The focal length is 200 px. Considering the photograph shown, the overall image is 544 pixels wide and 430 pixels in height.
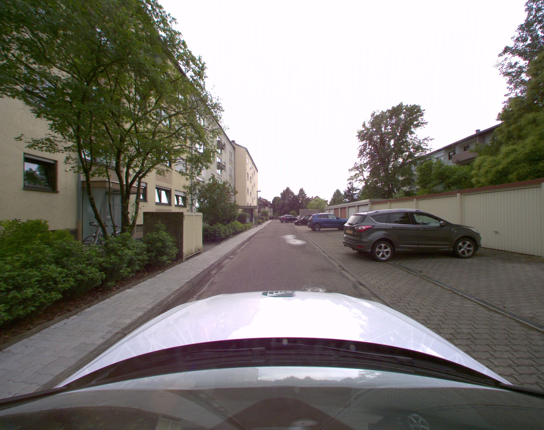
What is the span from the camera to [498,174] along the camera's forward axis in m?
9.16

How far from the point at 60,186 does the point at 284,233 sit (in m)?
13.1

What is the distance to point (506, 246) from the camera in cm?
722

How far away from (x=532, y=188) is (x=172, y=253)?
11.4 metres

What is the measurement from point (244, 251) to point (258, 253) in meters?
0.83

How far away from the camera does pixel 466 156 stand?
29.3 meters

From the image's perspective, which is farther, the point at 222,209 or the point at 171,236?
the point at 222,209

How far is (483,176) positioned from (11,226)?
18.5 m

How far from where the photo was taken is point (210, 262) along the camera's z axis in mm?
6384

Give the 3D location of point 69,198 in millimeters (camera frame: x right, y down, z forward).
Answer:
(-7817, -578, 7700)

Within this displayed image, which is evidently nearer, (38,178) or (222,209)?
(38,178)

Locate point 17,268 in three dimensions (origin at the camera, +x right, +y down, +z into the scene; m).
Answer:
(-3.08, 0.64, 2.42)

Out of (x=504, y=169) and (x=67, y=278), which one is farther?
(x=504, y=169)

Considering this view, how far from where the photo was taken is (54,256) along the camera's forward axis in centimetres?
287

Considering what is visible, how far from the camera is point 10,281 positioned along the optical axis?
2356 mm

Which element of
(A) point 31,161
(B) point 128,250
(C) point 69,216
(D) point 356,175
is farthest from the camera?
(D) point 356,175

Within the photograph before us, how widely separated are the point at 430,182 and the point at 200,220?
65.1ft

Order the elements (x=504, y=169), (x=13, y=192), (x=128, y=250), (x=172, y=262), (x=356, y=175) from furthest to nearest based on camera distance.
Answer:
(x=356, y=175) > (x=504, y=169) > (x=13, y=192) > (x=172, y=262) > (x=128, y=250)

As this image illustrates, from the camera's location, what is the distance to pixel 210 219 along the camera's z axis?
11507 mm

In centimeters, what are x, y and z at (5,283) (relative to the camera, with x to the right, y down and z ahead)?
(-307, 78, 231)

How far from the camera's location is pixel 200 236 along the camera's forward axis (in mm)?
7875

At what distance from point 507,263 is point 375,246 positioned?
340 cm

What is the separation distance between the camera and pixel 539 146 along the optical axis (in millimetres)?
8086
